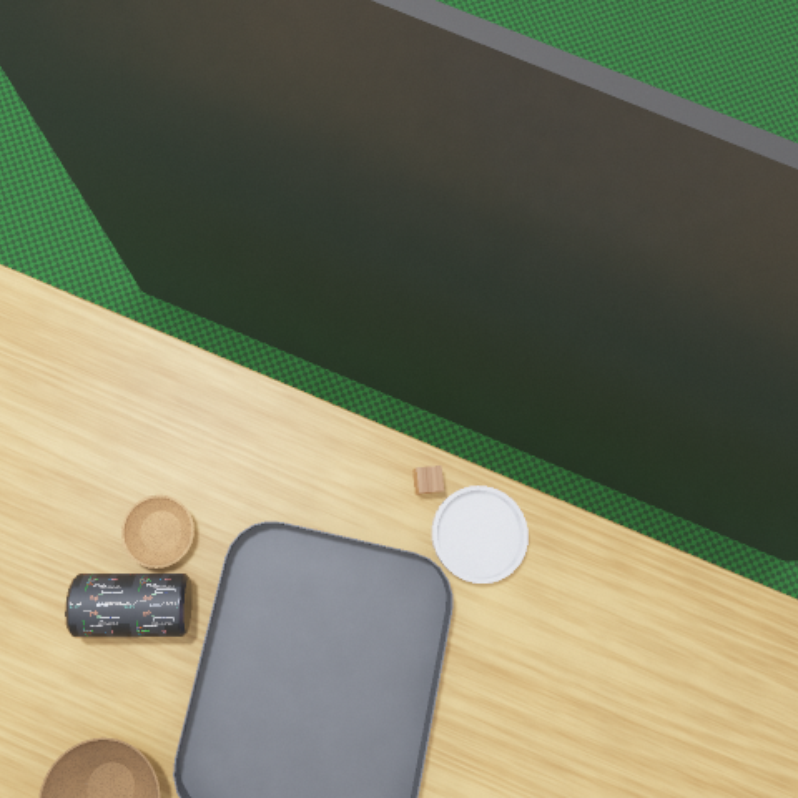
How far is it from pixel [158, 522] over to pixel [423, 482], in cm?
30.5 cm.
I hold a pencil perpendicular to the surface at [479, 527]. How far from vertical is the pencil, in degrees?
0 degrees.
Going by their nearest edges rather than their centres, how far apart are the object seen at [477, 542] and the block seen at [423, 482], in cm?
0.9 cm.
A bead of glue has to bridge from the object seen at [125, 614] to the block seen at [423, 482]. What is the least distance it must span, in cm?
27.1 cm.
